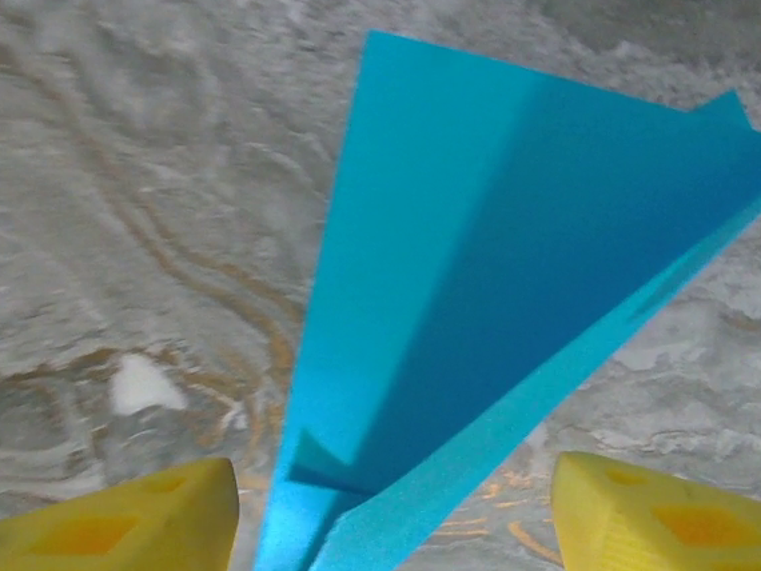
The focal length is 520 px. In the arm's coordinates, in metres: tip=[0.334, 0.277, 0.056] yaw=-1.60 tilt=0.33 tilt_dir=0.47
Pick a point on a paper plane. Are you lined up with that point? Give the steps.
Paper plane: at (495, 271)
Going straight down, the gripper lands at: (419, 402)
Offset right in the image ~ 0.018 m
Offset up in the image ~ 0.034 m
Image right, in the arm's axes = (cos(yaw), sin(yaw)) = (cos(-1.60), sin(-1.60)) = (-0.029, -1.000)
Image up, in the arm's axes = (-sin(yaw), cos(yaw)) = (1.000, -0.029)
Move = offset right * image right + offset up * image up = 0.018 * (-0.029, -1.000) + 0.034 * (1.000, -0.029) = (0.033, -0.019) m
New position = tip + move = (0.334, 0.277) + (0.033, -0.019) = (0.367, 0.258) m
Distance to move = sqrt(0.033**2 + (-0.019)**2) = 0.038 m
Lined up (within 0.02 m)? 0.038 >= 0.02, so no
